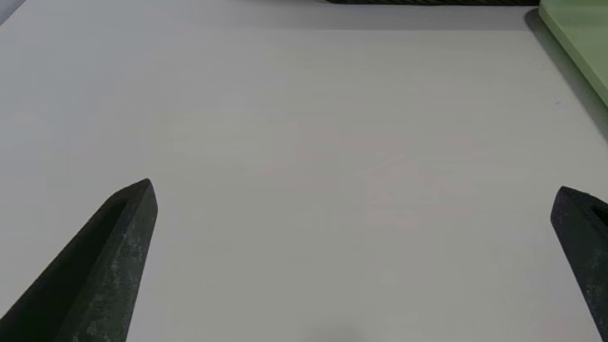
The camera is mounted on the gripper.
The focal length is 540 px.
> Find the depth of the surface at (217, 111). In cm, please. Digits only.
33.1
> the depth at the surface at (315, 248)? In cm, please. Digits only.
24.0
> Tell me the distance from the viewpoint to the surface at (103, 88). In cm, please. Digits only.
35.5
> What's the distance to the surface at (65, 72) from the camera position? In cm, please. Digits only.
37.4
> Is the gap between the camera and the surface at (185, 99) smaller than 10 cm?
No.
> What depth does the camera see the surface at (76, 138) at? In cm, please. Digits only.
31.1
